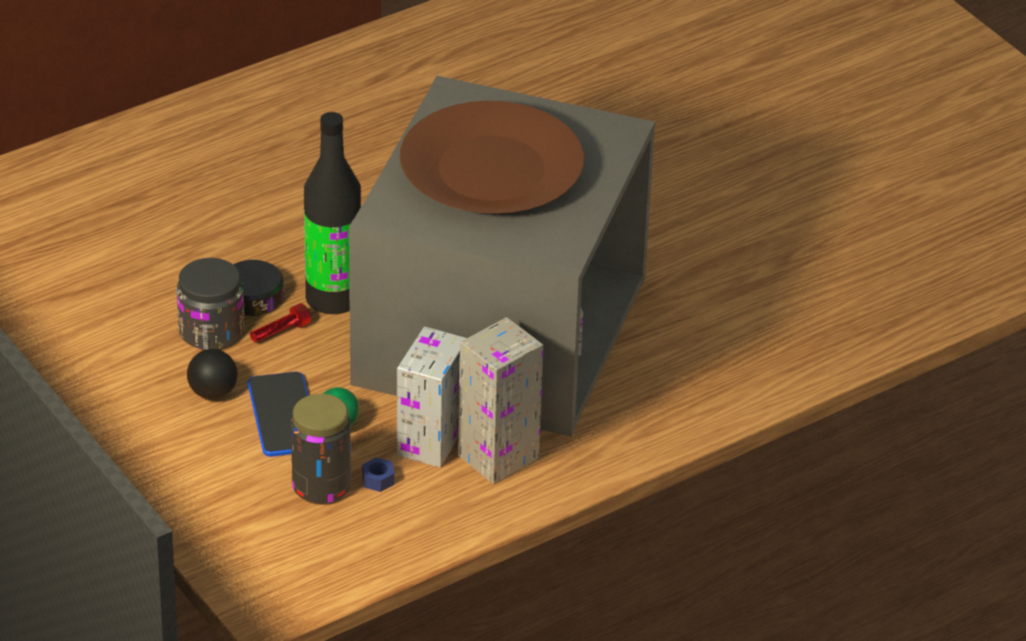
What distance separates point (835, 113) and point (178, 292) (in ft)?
3.46

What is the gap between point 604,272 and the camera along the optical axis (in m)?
4.87

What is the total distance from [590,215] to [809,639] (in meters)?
1.21

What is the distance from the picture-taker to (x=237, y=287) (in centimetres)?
471.3

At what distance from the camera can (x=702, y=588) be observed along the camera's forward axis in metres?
5.61

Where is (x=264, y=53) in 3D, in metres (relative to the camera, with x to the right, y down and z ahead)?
(-0.422, -0.454, 6.081)

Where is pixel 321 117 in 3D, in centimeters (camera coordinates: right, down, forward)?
(-24.8, -26.4, 465.0)

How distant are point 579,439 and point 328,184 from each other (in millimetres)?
470

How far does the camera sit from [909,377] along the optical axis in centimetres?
478.1

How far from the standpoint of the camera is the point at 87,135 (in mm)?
5103

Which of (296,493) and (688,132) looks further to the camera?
(688,132)

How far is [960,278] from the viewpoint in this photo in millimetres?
4905

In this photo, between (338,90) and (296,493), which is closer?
(296,493)

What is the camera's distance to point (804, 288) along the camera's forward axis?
4.88m

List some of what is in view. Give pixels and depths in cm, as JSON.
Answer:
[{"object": "jar", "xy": [210, 304], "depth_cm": 469.9}, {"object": "bottle", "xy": [329, 221], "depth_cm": 471.1}]

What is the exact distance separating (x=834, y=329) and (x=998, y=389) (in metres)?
1.24

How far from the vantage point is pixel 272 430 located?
15.161ft
